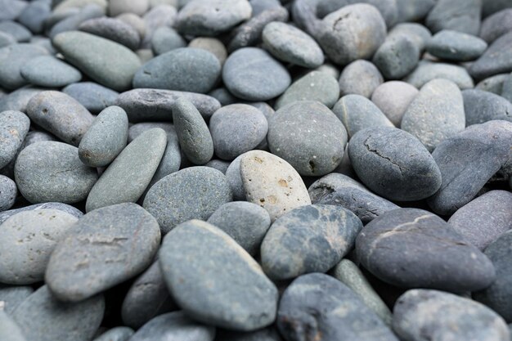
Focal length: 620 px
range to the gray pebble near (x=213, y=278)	26.5 cm
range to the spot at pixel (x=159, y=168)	35.2 cm
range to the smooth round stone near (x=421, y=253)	28.1 cm
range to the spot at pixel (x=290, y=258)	28.5 cm
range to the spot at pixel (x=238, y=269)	27.4 cm
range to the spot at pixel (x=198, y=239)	28.0 cm
